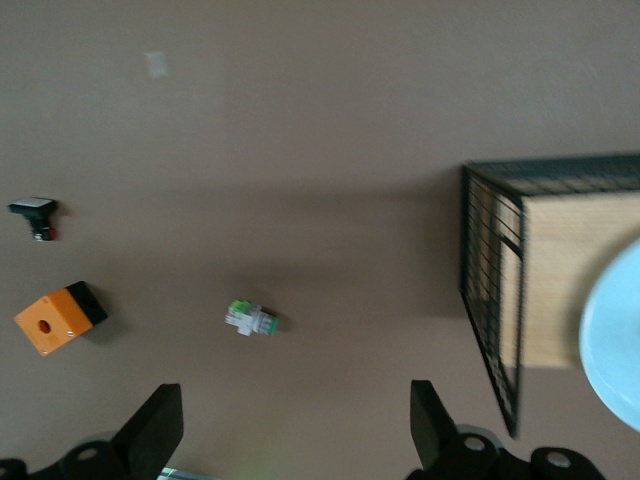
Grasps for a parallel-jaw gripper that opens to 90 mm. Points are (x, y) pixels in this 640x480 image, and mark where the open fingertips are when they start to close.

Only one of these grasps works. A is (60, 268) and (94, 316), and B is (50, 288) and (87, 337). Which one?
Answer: B

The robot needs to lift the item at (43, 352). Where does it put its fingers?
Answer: [[49, 290], [82, 339]]

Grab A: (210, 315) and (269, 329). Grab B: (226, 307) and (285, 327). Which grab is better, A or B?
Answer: B

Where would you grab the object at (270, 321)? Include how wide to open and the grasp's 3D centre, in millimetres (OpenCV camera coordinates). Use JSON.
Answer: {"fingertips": [[226, 310], [286, 322]], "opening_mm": 89, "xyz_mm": [-93, 100, 536]}

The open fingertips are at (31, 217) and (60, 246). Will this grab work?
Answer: No

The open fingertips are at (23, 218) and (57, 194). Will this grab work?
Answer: Yes

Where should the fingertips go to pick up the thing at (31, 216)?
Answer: [[21, 188], [60, 221]]

